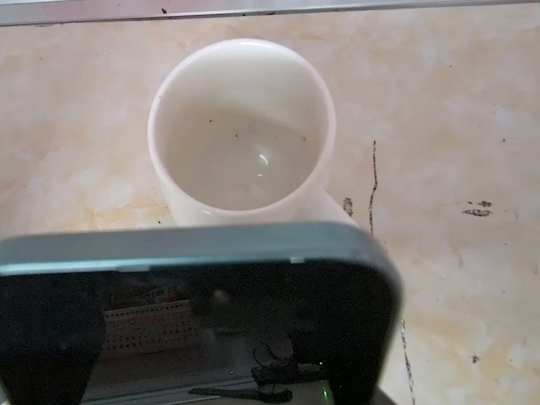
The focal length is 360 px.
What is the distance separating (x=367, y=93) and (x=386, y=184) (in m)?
0.061

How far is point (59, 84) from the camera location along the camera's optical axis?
25.9cm

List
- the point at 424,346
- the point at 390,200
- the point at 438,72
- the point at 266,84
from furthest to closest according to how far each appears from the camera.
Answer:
the point at 438,72, the point at 390,200, the point at 424,346, the point at 266,84

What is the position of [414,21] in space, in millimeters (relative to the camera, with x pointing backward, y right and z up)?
(-279, 97, 118)

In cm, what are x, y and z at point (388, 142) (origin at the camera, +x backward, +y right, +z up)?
(-25.2, 7.3, 3.6)

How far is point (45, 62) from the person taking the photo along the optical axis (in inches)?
10.39

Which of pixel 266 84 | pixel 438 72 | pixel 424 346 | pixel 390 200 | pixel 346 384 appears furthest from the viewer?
pixel 438 72

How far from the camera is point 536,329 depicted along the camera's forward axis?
22.3cm

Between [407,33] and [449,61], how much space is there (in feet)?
0.107

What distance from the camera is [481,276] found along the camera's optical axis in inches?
9.07

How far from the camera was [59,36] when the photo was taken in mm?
273

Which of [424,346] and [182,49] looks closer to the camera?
[424,346]

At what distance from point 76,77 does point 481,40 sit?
28.9 cm

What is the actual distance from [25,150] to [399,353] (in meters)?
0.278

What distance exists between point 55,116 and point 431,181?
263mm

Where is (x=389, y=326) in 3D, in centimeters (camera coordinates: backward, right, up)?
(-6.5, 1.9, -1.9)

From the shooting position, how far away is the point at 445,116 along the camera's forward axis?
25.8cm

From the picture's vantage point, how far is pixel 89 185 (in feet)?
0.776

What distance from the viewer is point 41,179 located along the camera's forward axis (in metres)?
0.236

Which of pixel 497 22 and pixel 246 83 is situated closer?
pixel 246 83

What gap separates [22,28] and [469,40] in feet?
1.116

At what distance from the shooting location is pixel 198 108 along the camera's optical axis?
18.1cm

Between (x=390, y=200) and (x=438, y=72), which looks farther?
(x=438, y=72)
